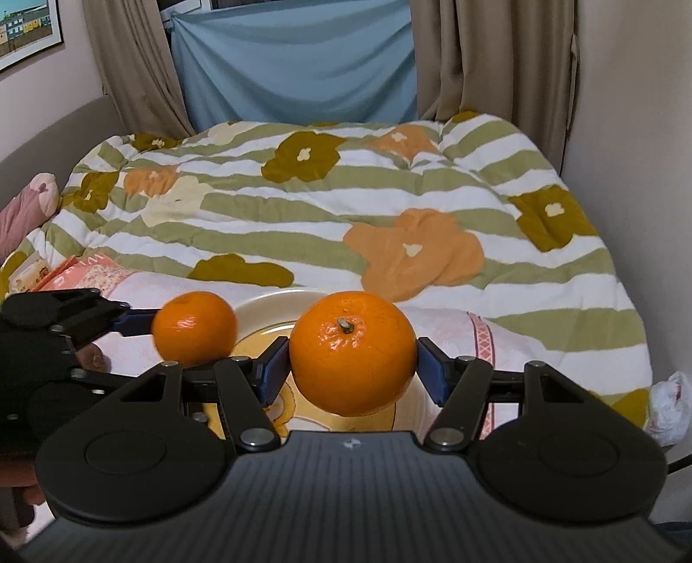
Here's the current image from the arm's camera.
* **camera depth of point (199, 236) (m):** 0.76
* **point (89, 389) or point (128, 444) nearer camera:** point (128, 444)
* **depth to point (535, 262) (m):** 0.56
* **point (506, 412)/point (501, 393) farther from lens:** point (506, 412)
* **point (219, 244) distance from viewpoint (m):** 0.72
